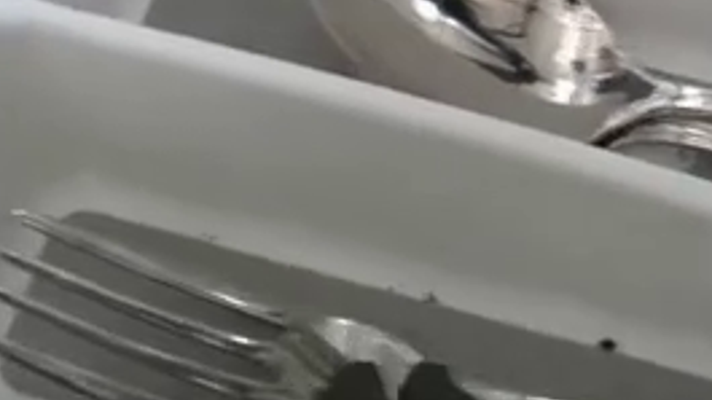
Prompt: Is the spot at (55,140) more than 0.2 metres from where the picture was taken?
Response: No.

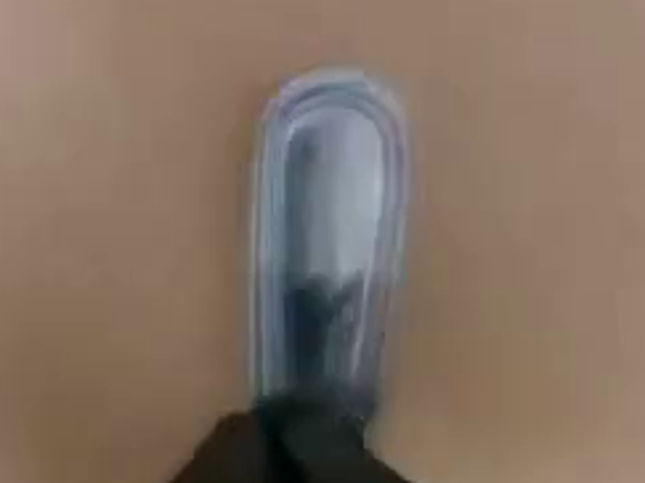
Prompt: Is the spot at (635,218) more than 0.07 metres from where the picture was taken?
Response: Yes.

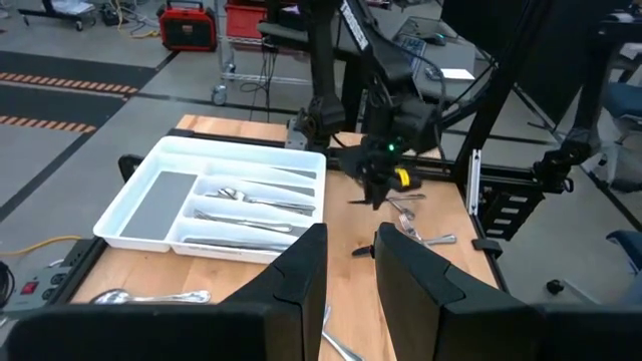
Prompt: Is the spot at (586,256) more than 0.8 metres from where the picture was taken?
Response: Yes.

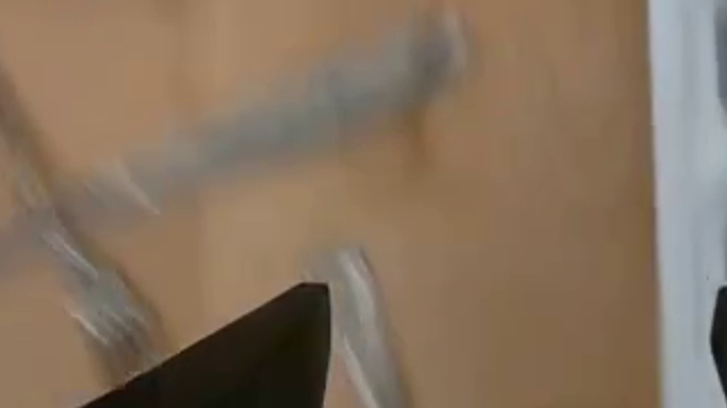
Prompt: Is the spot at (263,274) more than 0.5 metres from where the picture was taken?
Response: No.

